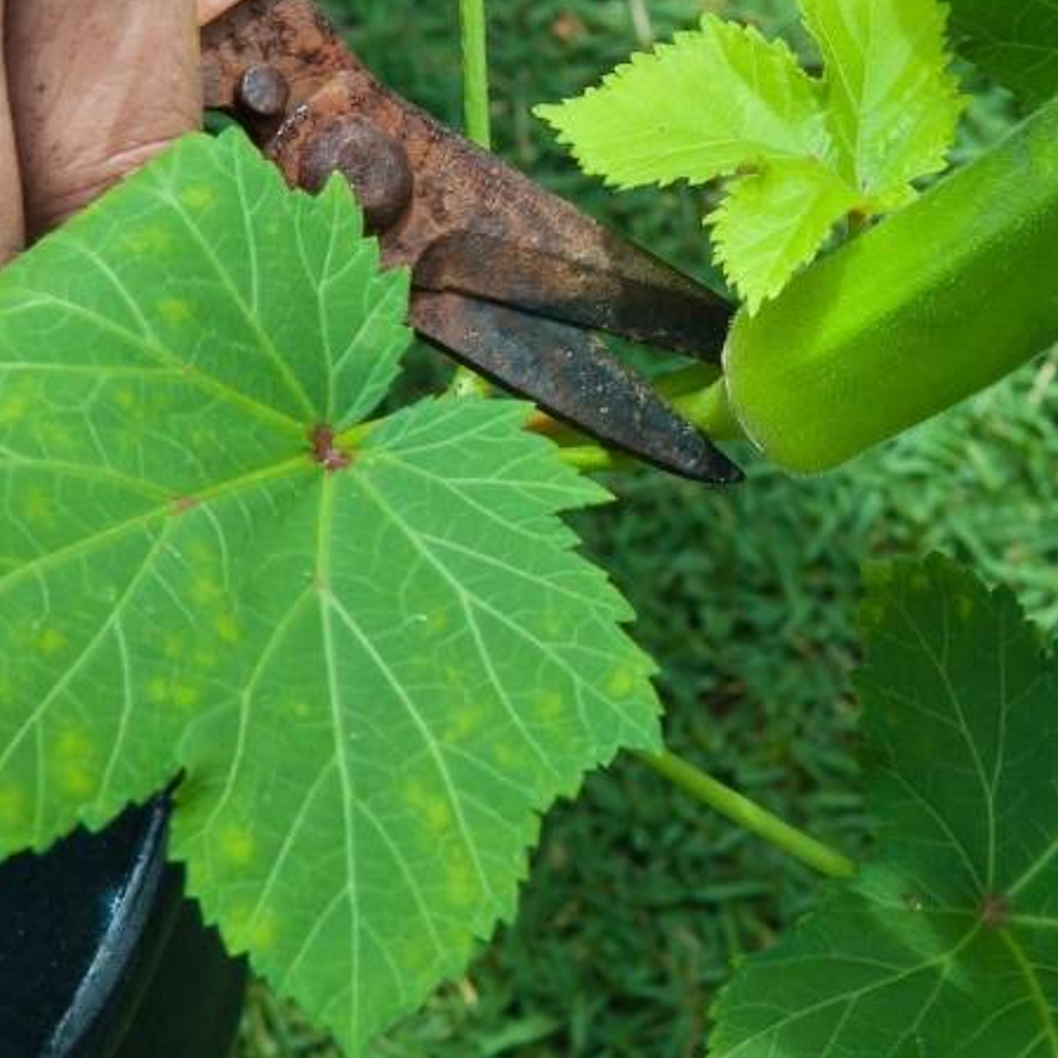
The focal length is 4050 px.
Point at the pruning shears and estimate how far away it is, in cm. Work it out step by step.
Pixel: (472, 232)
Endpoints: (217, 17), (738, 467)
Apparent size = sqrt((738 - 217)**2 + (467 - 17)**2) = 688 px
Real size ~ 8.3 cm
Depth = focal length * real size / apparent size = 4050 * 8.3 / 688 = 48.9 cm
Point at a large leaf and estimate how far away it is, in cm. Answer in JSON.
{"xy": [175, 587], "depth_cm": 43.3}
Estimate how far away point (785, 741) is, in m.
0.693
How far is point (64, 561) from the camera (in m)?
0.428
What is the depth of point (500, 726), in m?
0.432
